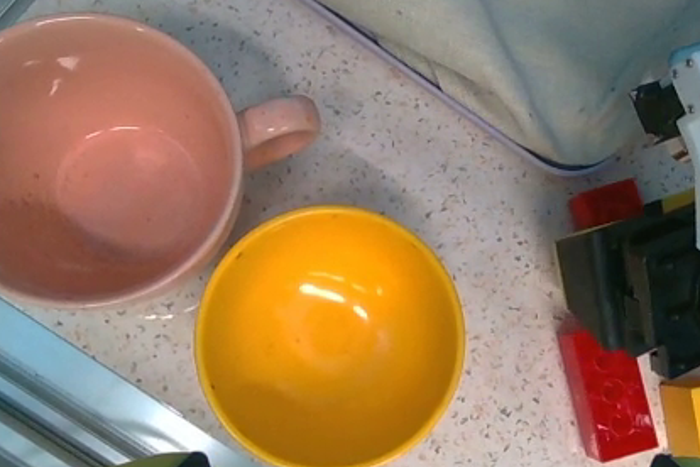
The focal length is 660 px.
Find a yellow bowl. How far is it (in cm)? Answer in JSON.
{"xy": [330, 337], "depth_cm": 31.6}
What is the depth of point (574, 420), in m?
0.344
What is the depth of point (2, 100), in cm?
26.1
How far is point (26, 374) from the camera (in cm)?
30.7
